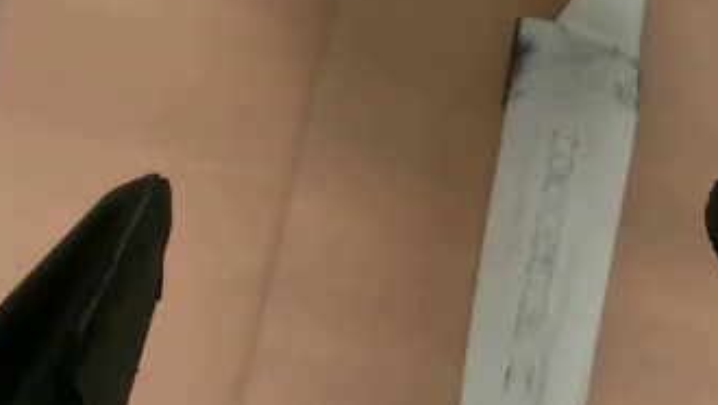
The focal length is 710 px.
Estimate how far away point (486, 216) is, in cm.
23.9
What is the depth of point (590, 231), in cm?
22.8
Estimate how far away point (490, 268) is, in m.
0.226
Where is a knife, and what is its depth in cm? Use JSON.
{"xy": [564, 240], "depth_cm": 22.5}
